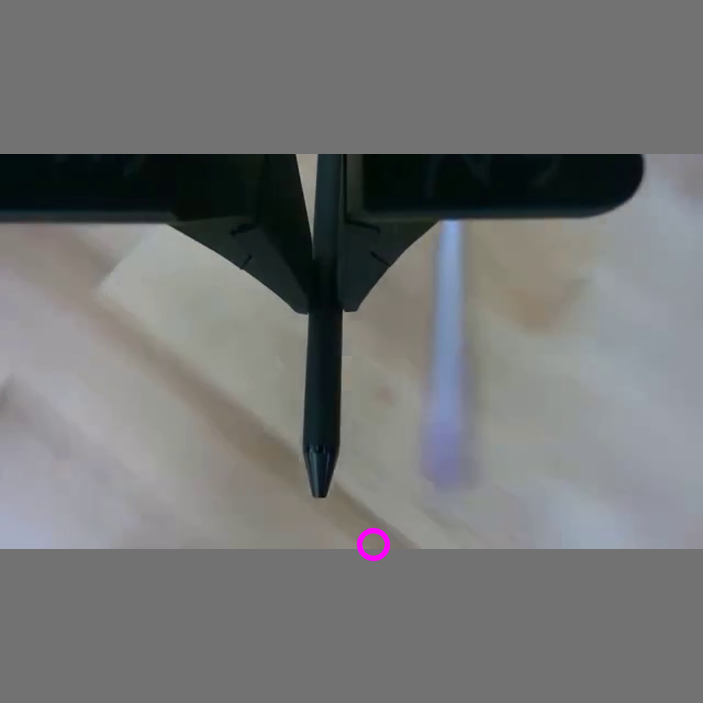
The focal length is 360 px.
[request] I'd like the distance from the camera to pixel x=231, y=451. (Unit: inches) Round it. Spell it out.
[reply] Five inches.
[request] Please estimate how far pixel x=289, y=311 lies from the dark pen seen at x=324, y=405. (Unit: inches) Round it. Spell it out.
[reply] Two inches.
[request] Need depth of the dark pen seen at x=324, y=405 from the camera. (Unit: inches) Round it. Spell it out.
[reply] Four inches.
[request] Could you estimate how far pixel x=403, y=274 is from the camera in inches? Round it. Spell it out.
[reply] Five inches.
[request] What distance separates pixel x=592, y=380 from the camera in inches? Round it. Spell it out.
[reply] Five inches.
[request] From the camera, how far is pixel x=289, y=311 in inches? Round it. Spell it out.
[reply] Five inches.
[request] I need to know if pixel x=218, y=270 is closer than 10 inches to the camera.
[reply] Yep.
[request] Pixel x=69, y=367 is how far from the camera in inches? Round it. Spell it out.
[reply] Five inches.
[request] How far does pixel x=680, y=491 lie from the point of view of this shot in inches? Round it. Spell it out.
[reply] Five inches.
